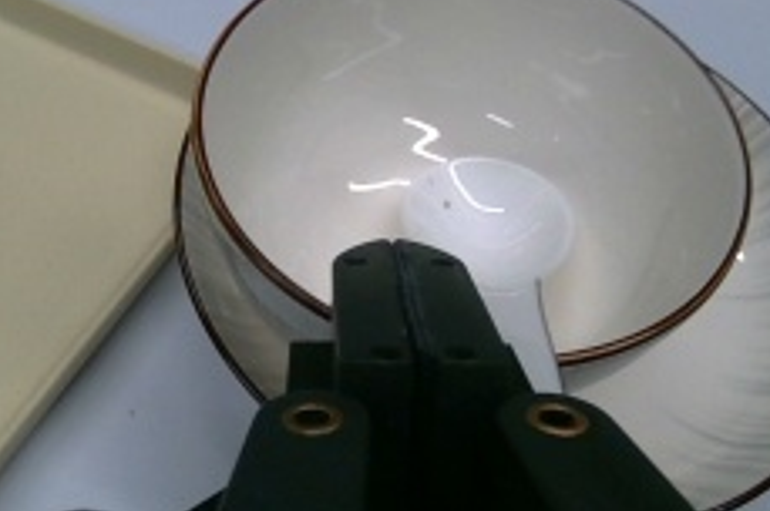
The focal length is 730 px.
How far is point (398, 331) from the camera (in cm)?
8.8
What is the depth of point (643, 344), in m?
0.12
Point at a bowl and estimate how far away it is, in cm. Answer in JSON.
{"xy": [421, 58], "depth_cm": 18.8}
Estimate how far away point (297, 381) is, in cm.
8.9
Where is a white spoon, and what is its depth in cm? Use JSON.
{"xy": [485, 210], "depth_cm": 18.8}
